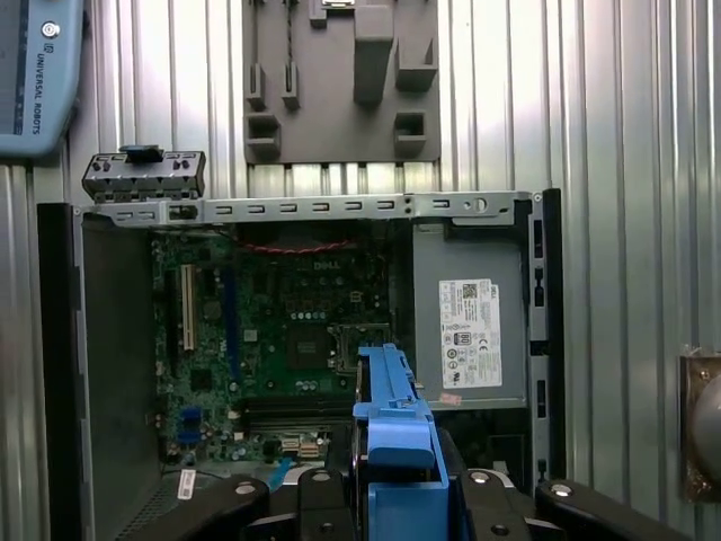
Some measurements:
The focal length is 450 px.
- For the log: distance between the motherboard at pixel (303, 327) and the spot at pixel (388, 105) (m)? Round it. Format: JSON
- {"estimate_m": 0.25}
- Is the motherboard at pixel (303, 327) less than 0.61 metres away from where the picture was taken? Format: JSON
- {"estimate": true}
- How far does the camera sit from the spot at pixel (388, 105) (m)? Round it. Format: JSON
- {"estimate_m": 0.47}
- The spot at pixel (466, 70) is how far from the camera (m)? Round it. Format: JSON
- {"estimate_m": 0.47}
